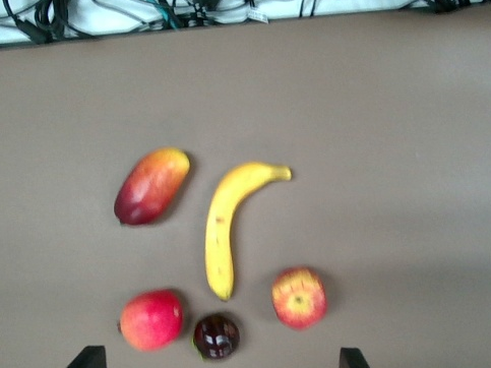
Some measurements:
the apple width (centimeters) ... 6
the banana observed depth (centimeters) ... 50
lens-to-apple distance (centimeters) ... 47
